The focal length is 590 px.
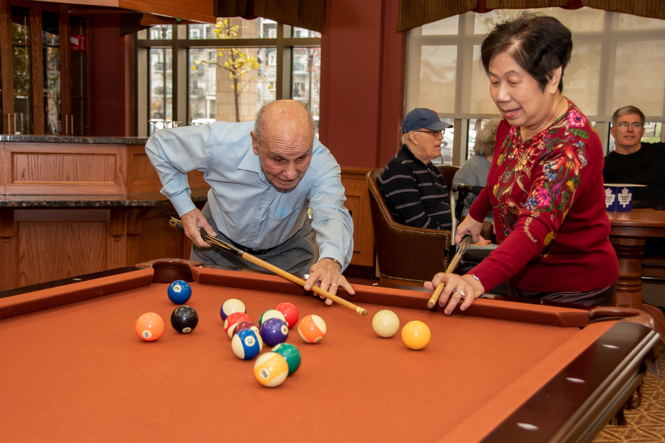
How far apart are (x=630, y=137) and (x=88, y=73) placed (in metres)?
5.07

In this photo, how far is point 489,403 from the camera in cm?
89

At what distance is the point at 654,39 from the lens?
433cm

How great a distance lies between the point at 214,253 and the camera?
7.90 ft

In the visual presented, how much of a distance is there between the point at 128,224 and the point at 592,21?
3.68m

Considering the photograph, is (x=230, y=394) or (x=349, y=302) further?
(x=349, y=302)

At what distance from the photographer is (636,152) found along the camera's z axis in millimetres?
3919

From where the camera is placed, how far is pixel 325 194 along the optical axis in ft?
6.79

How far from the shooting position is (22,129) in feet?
18.0

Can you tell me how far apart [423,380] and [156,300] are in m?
0.85

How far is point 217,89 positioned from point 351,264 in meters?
2.49

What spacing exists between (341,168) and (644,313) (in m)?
3.69

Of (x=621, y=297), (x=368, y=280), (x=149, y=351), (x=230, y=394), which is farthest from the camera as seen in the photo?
(x=368, y=280)

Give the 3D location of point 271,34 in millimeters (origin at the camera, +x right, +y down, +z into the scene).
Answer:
(-602, -1855, 5793)

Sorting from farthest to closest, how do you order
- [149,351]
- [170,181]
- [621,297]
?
1. [621,297]
2. [170,181]
3. [149,351]

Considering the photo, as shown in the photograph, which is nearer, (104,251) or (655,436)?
(655,436)

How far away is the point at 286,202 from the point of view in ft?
7.28

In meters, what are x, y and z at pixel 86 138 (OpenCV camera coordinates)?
(-1.43, -0.48, 3.40)

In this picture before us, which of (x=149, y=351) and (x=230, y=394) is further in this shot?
(x=149, y=351)

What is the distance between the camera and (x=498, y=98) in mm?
1541

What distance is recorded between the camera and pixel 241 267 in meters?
2.17

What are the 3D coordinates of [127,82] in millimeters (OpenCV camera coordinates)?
(-2164, -1466, 6161)

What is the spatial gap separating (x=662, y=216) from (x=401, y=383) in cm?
267
